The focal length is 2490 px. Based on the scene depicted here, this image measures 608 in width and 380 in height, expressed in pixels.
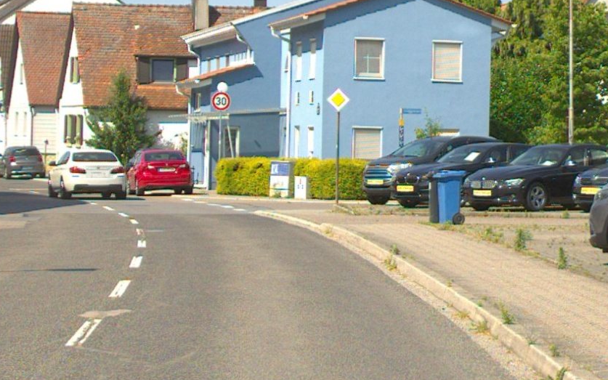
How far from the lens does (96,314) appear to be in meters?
21.5

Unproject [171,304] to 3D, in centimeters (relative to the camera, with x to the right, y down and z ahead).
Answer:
(-121, 105, 2288)

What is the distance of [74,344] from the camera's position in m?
18.2

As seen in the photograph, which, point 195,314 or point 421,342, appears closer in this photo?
point 421,342

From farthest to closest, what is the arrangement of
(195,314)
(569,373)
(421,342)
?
1. (195,314)
2. (421,342)
3. (569,373)

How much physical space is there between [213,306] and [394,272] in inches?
232

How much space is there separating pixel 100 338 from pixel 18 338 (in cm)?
66

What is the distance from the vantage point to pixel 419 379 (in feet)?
52.1

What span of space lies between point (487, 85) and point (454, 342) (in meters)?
60.6

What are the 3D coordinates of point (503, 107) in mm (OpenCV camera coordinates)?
(6324, -2589, 78963)

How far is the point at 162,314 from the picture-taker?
71.1 ft

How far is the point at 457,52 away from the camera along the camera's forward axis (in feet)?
258

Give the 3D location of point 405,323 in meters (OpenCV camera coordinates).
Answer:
(0.84, 1.10, 20.60)

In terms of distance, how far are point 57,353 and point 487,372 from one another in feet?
10.4

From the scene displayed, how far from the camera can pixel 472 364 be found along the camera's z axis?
16955 mm

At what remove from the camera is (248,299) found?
23.7 metres

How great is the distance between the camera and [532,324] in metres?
18.9

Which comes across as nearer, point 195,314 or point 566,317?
point 566,317

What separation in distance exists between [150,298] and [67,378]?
7.76m

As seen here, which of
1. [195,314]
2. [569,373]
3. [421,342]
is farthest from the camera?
[195,314]

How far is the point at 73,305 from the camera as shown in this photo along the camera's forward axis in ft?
73.9

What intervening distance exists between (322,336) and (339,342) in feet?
2.68
